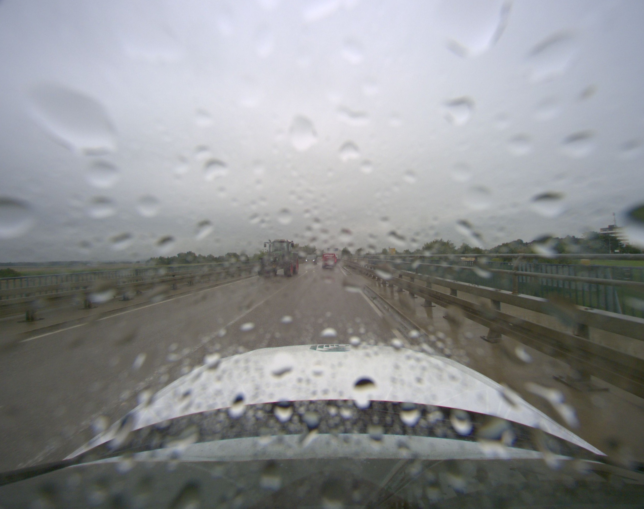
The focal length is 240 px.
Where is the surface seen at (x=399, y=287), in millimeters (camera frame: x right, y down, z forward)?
(2800, 1311, 9254)

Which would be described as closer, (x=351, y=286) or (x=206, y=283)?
(x=351, y=286)

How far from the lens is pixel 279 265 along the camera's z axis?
18.9 m

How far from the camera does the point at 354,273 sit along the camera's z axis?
1947cm

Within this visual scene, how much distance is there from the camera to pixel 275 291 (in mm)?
9963

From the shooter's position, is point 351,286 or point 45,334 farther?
point 351,286

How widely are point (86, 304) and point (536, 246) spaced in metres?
66.0

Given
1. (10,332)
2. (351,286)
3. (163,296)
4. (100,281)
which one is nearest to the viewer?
(10,332)

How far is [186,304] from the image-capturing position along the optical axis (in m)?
7.74

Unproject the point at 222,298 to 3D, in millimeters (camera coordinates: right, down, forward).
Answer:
(-3737, 1630, 8698)

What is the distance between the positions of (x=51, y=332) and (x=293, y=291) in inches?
259

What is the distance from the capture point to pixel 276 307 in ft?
22.7

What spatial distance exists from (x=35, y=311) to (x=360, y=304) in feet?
29.2

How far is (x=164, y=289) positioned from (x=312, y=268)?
1941cm

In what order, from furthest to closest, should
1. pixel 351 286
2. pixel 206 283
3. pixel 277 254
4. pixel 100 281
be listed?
pixel 277 254 → pixel 206 283 → pixel 351 286 → pixel 100 281

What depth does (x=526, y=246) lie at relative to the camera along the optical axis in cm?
5129

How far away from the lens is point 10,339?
4.67 meters

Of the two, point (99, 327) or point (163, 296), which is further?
point (163, 296)

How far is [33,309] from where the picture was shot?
5777 mm

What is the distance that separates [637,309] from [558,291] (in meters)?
1.44

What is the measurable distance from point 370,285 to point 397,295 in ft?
10.3

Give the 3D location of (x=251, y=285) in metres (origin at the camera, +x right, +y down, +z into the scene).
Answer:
(-3.92, 1.66, 12.64)

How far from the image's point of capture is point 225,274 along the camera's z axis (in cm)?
1576
